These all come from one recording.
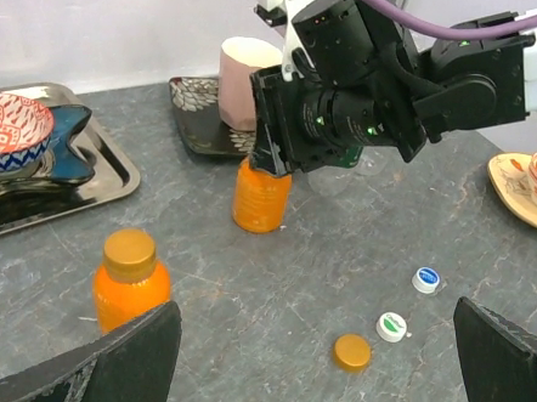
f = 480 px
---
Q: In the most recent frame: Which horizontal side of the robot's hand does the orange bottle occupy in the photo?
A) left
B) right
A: A
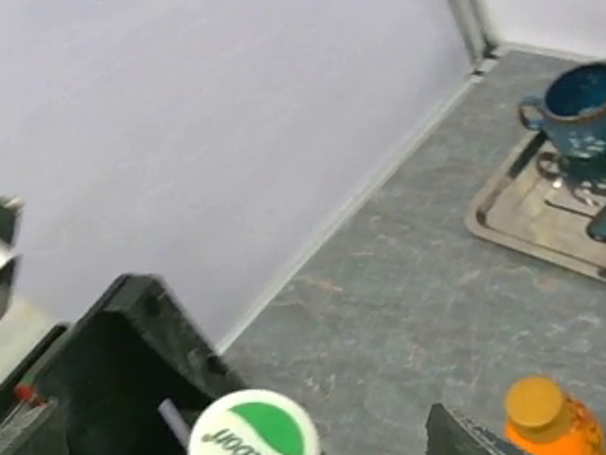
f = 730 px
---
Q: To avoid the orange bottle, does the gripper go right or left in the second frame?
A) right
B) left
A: B
